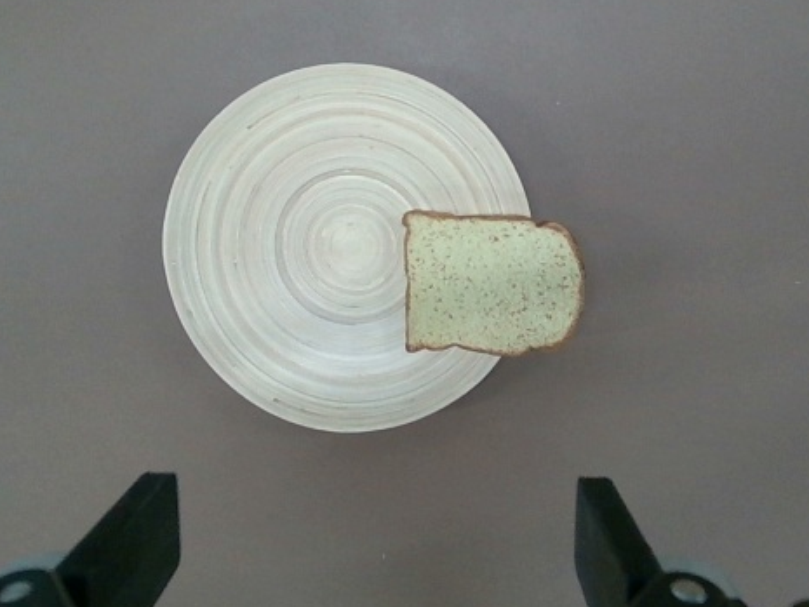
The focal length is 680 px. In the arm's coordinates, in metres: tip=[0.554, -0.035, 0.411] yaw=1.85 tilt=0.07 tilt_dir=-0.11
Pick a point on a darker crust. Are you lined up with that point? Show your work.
Darker crust: at (430, 214)
Spot straight below the gripper: (423, 239)
Error right in the picture ~ 0.006 m
Error up in the picture ~ 0.019 m
Picture right, in the arm's axes = (cos(yaw), sin(yaw)) = (cos(1.85), sin(1.85)) = (-0.276, 0.961)
Picture up, in the arm's axes = (-sin(yaw), cos(yaw)) = (-0.961, -0.276)
Move = error right * picture right + error up * picture up = 0.006 * (-0.276, 0.961) + 0.019 * (-0.961, -0.276) = (-0.020, 0.001) m
New position = tip + move = (0.554, -0.035) + (-0.020, 0.001) = (0.534, -0.034) m
Distance to move = sqrt((-0.020)**2 + 0.001**2) = 0.02002 m
Lined up (within 0.02 m)? 0.02002 >= 0.02, so no
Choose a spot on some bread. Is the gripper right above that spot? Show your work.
Bread: at (493, 280)
Spot straight below the gripper: (423, 239)
Error right in the picture ~ 0.055 m
Error up in the picture ~ -0.031 m
Picture right, in the arm's axes = (cos(yaw), sin(yaw)) = (cos(1.85), sin(1.85)) = (-0.276, 0.961)
Picture up, in the arm's axes = (-sin(yaw), cos(yaw)) = (-0.961, -0.276)
Move = error right * picture right + error up * picture up = 0.055 * (-0.276, 0.961) + (-0.031) * (-0.961, -0.276) = (0.015, 0.061) m
New position = tip + move = (0.554, -0.035) + (0.015, 0.061) = (0.569, 0.026) m
Distance to move = sqrt(0.015**2 + 0.061**2) = 0.063 m
Lined up (within 0.02 m)? 0.063 >= 0.02, so no
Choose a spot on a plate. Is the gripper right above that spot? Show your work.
Plate: at (291, 193)
Spot straight below the gripper: (423, 239)
Error right in the picture ~ -0.110 m
Error up in the picture ~ 0.037 m
Picture right, in the arm's axes = (cos(yaw), sin(yaw)) = (cos(1.85), sin(1.85)) = (-0.276, 0.961)
Picture up, in the arm's axes = (-sin(yaw), cos(yaw)) = (-0.961, -0.276)
Move = error right * picture right + error up * picture up = -0.110 * (-0.276, 0.961) + 0.037 * (-0.961, -0.276) = (-0.005, -0.116) m
New position = tip + move = (0.554, -0.035) + (-0.005, -0.116) = (0.549, -0.151) m
Distance to move = sqrt((-0.005)**2 + (-0.116)**2) = 0.116 m
Lined up (within 0.02 m)? 0.116 >= 0.02, so no
